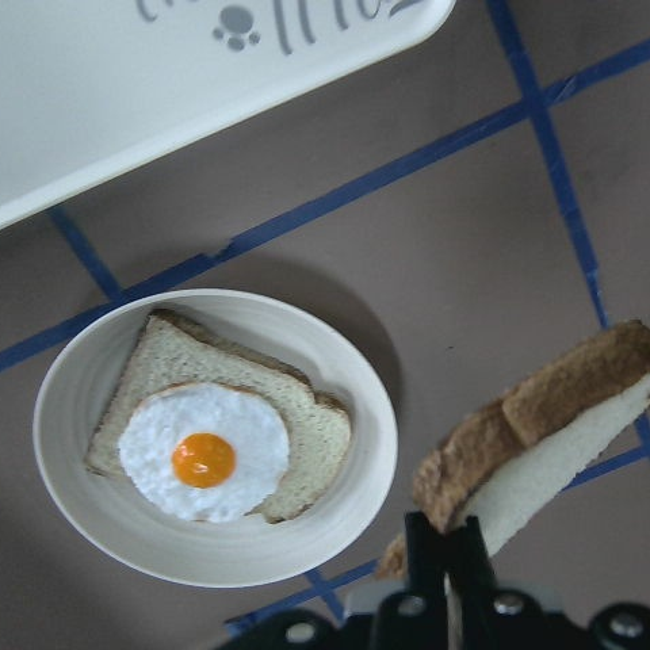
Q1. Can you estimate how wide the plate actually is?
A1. 197 millimeters.

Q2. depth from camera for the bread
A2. 146 millimeters.

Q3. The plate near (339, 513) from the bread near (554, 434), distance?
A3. 275 millimeters.

